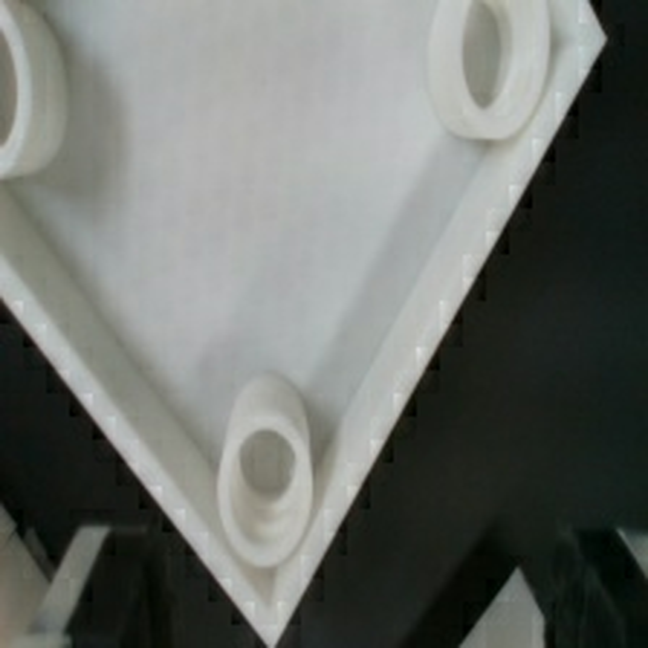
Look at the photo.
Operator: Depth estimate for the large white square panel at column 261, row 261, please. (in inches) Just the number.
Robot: 6.8
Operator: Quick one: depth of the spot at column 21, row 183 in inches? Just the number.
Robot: 6.3
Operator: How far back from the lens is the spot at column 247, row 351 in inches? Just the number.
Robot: 6.9
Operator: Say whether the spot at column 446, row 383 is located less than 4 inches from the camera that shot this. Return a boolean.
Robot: False
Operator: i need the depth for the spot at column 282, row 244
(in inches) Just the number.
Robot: 6.8
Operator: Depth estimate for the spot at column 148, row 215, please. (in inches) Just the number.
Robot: 6.5
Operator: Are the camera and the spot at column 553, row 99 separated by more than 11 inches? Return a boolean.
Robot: False
